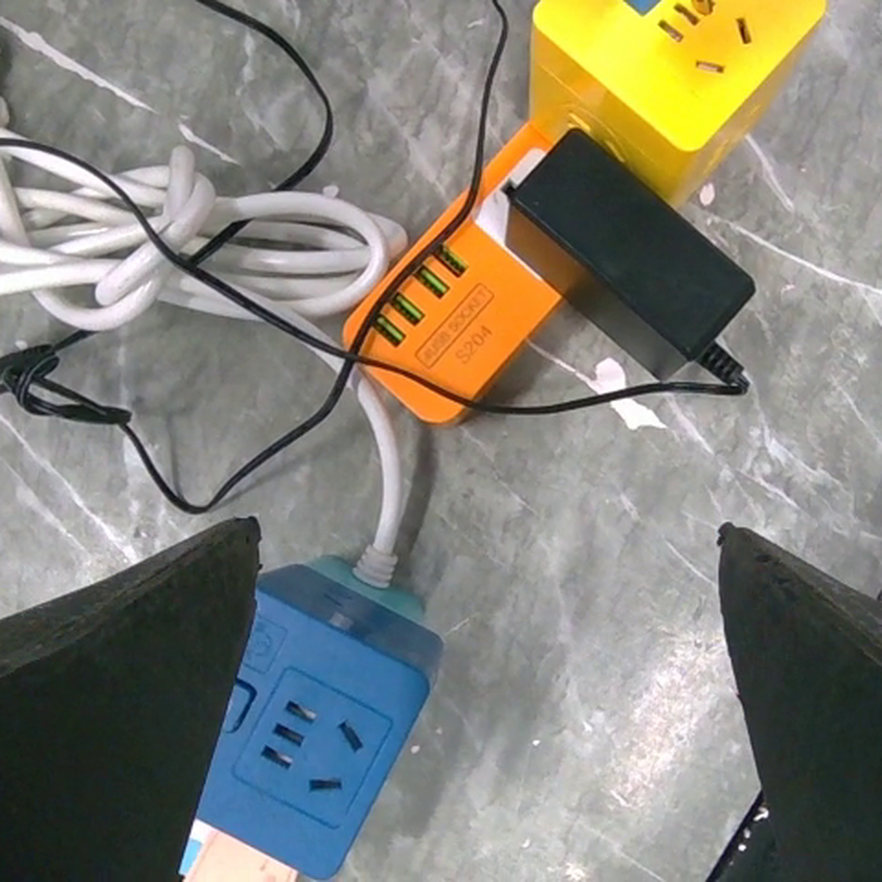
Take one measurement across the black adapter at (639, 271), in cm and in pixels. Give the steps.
Real span ≈ 7.0 cm
Edge pixels: (529, 175), (716, 338)
Apparent span = √((716 − 529)² + (338 − 175)²) = 248 px
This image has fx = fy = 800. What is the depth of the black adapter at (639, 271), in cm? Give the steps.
Distance = focal length × real span / apparent span = 800 × 7.0 / 248 = 22.6 cm
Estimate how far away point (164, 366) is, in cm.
29.6
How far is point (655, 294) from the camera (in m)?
0.223
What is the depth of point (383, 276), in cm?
26.7
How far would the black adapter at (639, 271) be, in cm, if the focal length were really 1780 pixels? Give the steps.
Distance = focal length × real span / apparent span = 1780 × 7.0 / 248 = 50.2 cm
